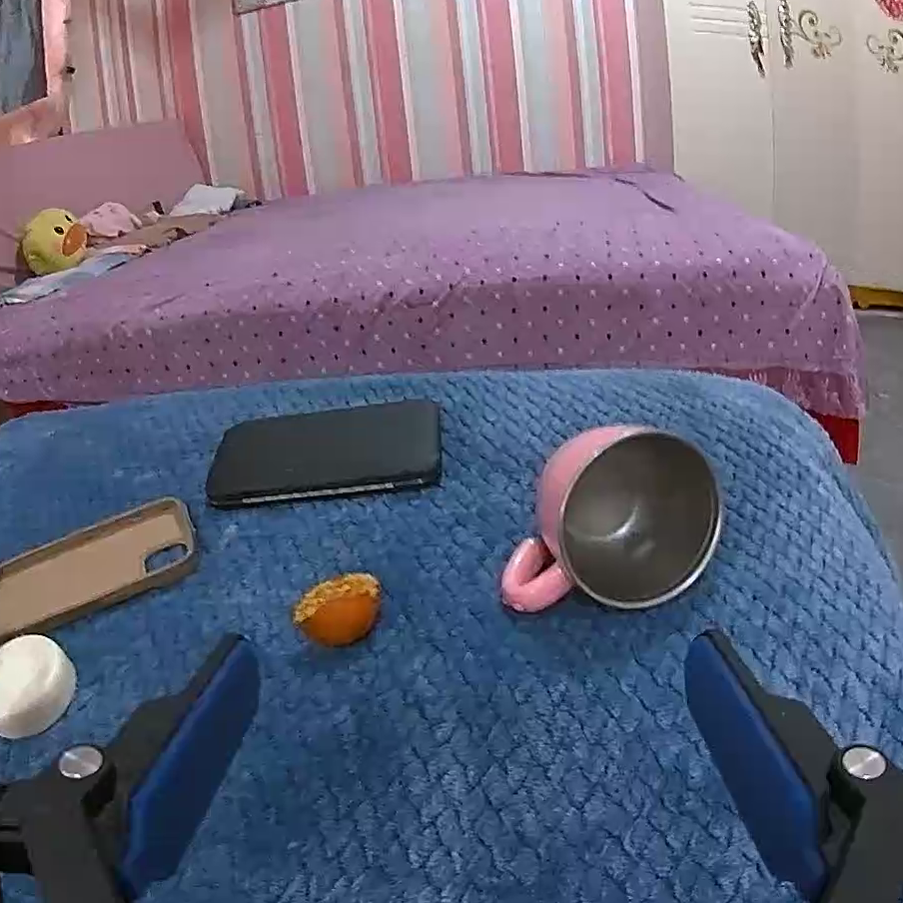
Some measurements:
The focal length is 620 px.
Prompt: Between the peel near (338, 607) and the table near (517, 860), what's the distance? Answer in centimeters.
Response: About 13.4 cm apart.

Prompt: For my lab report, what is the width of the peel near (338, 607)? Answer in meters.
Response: Just about 0.040 m.

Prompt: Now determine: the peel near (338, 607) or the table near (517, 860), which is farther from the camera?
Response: Looks like the peel.

